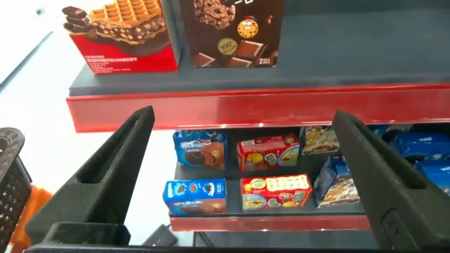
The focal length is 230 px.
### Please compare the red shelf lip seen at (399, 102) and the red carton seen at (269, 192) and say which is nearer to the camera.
red shelf lip

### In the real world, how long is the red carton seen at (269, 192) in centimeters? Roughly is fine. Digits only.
15

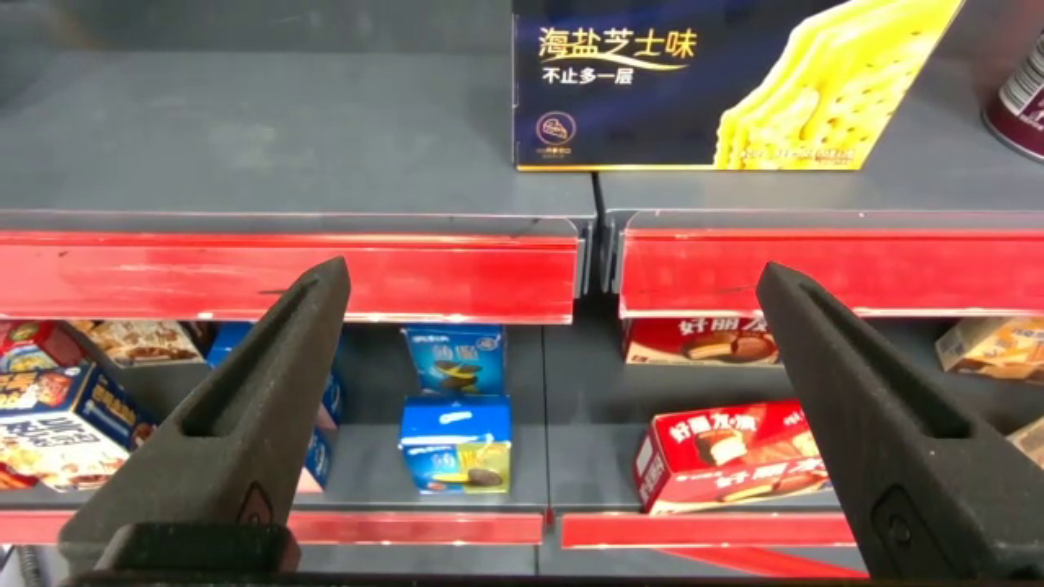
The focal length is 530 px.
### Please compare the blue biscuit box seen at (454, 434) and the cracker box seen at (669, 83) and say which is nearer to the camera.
cracker box

